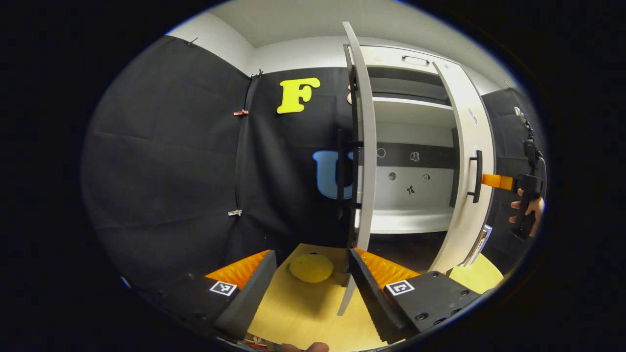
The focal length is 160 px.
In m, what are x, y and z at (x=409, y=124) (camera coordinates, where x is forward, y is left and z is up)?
(0.579, -0.449, 0.280)

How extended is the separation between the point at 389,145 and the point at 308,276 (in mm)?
738

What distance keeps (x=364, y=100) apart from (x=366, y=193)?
5.18 inches

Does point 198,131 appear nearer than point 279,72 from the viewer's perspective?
Yes

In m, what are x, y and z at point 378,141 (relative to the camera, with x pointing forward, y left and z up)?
(0.630, -0.293, 0.185)

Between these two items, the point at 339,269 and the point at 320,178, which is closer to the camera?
the point at 339,269

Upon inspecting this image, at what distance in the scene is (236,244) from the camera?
861 millimetres

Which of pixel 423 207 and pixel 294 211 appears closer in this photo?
pixel 423 207

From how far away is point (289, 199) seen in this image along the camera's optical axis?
93.9 centimetres

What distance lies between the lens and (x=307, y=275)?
21.83 inches

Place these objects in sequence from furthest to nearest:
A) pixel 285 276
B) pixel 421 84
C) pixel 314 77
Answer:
pixel 314 77 → pixel 285 276 → pixel 421 84

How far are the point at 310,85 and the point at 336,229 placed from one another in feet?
3.516

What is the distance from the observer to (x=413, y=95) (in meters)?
0.527

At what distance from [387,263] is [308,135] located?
2.878 ft

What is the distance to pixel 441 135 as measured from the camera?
530 mm

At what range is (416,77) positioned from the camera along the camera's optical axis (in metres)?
0.368

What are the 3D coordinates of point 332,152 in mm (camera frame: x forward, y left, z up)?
(882, -117, 168)

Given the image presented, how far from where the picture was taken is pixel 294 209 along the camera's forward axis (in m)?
0.940

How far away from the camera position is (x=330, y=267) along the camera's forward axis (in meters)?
0.590

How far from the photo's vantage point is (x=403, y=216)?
0.515 m

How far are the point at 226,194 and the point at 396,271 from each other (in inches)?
36.24

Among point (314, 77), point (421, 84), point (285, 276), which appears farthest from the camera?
point (314, 77)

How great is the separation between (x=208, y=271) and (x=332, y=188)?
93.2cm
